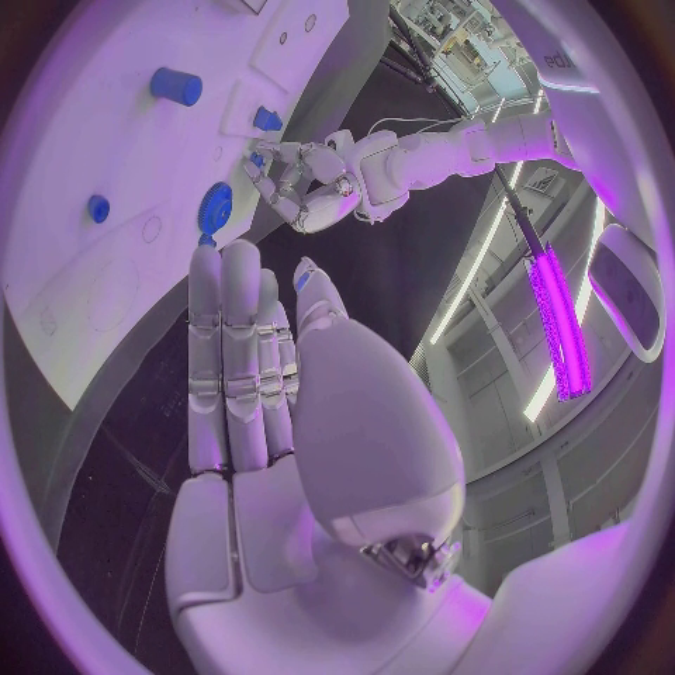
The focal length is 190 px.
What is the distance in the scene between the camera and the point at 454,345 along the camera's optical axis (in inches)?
104.58

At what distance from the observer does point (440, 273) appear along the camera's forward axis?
992 mm

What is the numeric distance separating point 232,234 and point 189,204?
0.17m

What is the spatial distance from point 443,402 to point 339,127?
2.06 m

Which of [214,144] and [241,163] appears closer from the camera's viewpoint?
[214,144]

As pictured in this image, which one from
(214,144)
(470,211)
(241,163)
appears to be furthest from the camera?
(470,211)

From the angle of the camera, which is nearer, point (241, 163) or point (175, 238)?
point (175, 238)

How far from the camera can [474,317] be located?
2.36 m

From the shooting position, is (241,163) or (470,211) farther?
(470,211)

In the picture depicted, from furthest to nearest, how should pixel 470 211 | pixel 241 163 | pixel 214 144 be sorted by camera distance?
pixel 470 211, pixel 241 163, pixel 214 144

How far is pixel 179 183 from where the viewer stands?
12.8cm

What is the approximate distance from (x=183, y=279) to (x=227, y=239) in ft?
0.39

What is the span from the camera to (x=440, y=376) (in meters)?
1.99

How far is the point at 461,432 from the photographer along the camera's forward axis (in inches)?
68.83

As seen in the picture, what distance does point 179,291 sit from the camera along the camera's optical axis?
0.749 ft

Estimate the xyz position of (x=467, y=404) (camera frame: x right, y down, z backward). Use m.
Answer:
(1.931, 0.764, -2.189)

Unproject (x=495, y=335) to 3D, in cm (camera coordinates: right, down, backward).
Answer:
(194.5, -1.2, -172.4)

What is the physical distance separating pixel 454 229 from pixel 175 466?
1.64 meters

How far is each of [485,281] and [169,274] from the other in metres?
3.55

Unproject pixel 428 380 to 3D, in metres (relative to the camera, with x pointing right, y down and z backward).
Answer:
(0.974, 0.350, -1.721)

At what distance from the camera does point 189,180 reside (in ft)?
0.46

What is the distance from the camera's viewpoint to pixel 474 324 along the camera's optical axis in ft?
7.98

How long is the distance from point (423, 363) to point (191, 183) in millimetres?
2109
